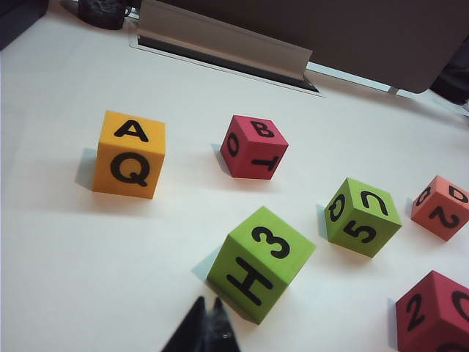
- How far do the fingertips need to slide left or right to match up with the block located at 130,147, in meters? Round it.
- 0.08 meters to the left
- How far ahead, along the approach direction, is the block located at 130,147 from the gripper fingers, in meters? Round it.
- 0.18 meters
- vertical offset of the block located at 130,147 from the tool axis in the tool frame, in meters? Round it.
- 0.03 meters down
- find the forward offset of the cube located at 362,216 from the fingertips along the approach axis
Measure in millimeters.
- 194 millimeters
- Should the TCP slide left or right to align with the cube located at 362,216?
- Right
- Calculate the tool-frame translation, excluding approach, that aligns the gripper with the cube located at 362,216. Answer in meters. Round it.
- 0.12 meters to the right and 0.11 meters down
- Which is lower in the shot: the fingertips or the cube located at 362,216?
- The fingertips
